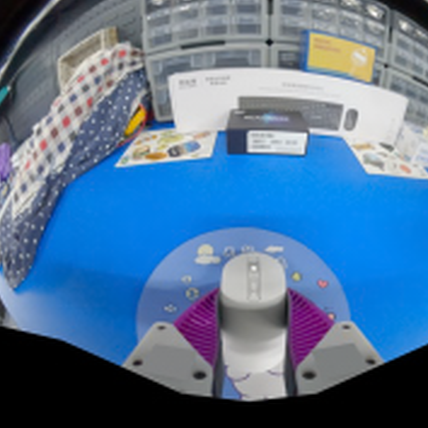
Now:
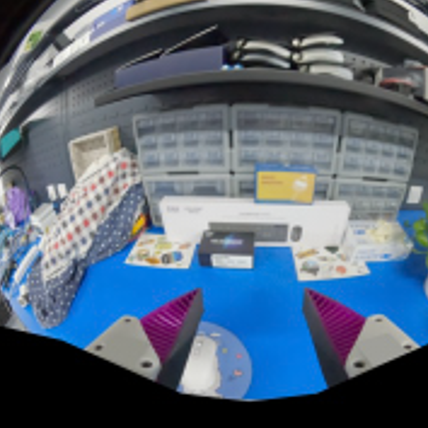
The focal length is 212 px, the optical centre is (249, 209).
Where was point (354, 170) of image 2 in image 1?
[404, 65]
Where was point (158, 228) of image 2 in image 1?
[163, 123]
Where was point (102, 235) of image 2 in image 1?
[87, 135]
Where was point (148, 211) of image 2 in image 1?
[150, 103]
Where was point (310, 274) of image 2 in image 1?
[377, 168]
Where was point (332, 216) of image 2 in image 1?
[390, 105]
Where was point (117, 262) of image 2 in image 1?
[105, 168]
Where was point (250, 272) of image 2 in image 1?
[302, 159]
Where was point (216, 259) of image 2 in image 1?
[254, 139]
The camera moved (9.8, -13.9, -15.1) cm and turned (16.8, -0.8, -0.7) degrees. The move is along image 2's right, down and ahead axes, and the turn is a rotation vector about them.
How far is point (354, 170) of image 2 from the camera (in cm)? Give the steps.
In image 1: (404, 65)
Lens distortion: too large to triangulate
Depth: about 54.6 cm
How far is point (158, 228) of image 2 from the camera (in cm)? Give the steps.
In image 1: (163, 123)
Lens distortion: too large to triangulate
Depth: about 68.4 cm
